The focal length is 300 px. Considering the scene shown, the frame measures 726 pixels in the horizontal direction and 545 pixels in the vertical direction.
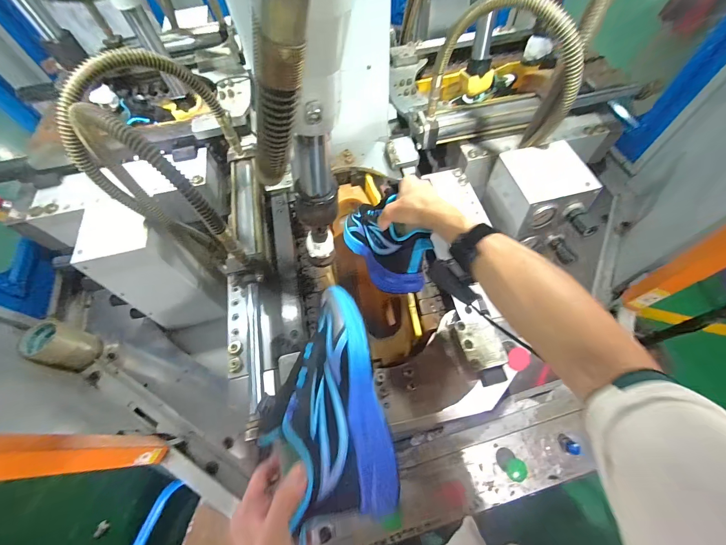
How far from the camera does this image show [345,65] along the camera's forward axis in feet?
2.054

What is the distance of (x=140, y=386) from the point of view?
773 millimetres

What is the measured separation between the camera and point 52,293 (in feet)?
2.685

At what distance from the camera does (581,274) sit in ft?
2.808

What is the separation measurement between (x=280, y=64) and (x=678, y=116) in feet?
4.088

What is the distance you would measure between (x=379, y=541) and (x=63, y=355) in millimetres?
782

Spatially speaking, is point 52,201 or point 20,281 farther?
point 20,281

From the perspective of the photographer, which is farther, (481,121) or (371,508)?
(481,121)

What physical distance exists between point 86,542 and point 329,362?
1721 mm

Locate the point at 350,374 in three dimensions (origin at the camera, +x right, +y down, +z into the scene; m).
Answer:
(-0.014, 0.115, 0.344)

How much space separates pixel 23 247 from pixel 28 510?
3.869 ft

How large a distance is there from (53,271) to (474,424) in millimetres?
1142

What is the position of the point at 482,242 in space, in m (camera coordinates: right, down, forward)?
(0.133, -0.033, 0.338)

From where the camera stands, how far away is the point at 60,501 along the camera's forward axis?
124.9cm

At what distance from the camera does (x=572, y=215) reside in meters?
0.585

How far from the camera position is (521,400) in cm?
70.7

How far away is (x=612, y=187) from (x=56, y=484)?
2404 mm

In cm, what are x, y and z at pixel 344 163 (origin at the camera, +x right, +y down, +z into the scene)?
(-4.4, -25.7, 71.9)

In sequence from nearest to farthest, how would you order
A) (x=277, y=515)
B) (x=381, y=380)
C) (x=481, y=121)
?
(x=277, y=515) → (x=381, y=380) → (x=481, y=121)

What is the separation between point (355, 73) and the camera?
2.111ft

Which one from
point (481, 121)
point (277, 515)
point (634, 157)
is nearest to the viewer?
point (277, 515)

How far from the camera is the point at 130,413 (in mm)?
717

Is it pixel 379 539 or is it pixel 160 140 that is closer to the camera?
pixel 379 539
